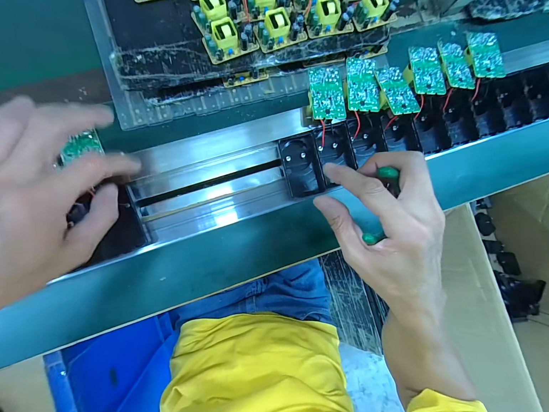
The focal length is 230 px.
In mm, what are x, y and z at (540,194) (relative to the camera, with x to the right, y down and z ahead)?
(728, -33, 634)

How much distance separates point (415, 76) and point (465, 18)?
0.805 feet

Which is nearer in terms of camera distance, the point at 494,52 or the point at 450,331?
the point at 494,52

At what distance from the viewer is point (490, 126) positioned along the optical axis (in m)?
0.308

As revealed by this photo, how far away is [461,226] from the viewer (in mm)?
425

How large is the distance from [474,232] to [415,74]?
1.018 ft

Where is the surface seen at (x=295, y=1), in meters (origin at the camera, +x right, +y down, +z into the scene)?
(0.027, -0.267, 0.302)

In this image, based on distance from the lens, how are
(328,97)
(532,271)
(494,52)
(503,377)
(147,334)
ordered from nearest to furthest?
(328,97), (494,52), (503,377), (147,334), (532,271)

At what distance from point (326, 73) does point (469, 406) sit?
16.17 inches

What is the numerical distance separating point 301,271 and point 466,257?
0.309 meters

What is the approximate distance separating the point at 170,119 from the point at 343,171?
0.824 ft

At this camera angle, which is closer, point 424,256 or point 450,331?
point 424,256

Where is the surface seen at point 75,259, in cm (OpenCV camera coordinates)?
(-16.1, 4.3, 18.8)

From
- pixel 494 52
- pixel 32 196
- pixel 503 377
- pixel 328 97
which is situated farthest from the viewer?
pixel 503 377

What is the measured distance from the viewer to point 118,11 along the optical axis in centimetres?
28.3

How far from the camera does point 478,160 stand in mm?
390

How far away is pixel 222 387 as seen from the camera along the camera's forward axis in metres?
0.331

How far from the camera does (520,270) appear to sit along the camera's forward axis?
0.744 m

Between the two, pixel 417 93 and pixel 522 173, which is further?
pixel 522 173

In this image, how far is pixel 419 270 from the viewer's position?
0.605 ft

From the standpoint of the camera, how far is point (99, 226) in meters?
0.202

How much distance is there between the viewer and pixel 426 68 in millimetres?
276

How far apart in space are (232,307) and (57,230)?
1.015 feet
